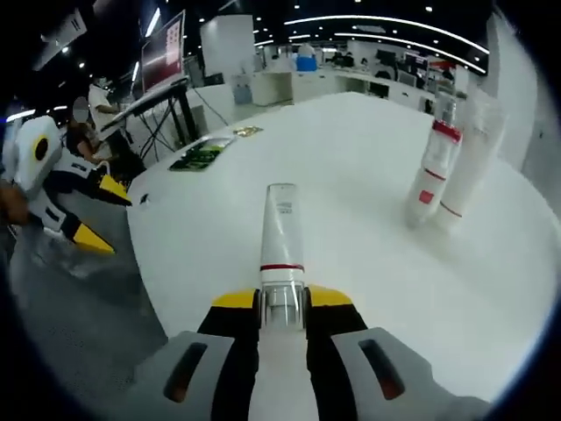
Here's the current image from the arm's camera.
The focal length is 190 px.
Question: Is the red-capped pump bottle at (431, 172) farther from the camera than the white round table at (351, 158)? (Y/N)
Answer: N

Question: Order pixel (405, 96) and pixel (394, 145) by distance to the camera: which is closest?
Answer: pixel (394, 145)

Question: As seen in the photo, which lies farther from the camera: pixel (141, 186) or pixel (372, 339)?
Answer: pixel (141, 186)

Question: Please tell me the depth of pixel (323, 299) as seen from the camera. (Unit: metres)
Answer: 0.091

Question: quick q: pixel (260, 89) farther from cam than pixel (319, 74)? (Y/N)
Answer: Y

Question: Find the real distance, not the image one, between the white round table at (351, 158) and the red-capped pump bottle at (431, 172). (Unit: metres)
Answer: 0.183

